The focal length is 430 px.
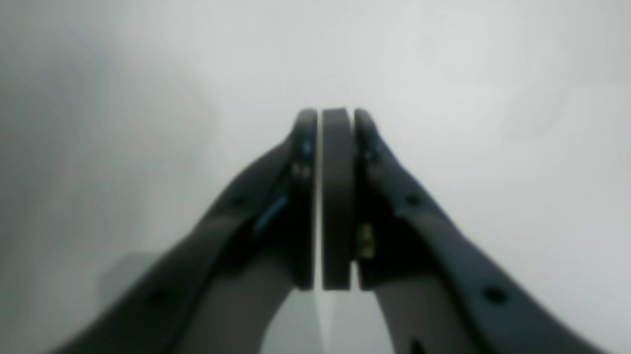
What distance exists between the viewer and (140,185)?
169 millimetres

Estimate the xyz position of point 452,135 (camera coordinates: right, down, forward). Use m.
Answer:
(0.052, -0.016, 0.157)

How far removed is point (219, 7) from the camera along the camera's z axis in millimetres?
165

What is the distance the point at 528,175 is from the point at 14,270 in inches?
7.99

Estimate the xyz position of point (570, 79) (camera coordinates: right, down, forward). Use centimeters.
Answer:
(9.5, -3.7, 15.3)

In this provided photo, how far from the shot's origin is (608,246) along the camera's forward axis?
0.499ft

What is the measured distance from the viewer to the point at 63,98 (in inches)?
6.76

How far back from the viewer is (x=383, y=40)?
0.16 metres

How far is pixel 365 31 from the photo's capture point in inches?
6.30

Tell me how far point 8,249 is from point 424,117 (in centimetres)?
17.2

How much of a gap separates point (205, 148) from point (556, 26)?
0.463ft

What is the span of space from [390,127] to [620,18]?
0.311 feet

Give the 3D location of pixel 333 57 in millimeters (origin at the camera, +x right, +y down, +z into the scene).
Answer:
(7, -46, 161)

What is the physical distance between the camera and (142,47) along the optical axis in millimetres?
168

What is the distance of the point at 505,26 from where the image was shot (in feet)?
0.51

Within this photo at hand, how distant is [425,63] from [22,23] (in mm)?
162

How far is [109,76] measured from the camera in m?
0.17

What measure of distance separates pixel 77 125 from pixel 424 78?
0.14 metres
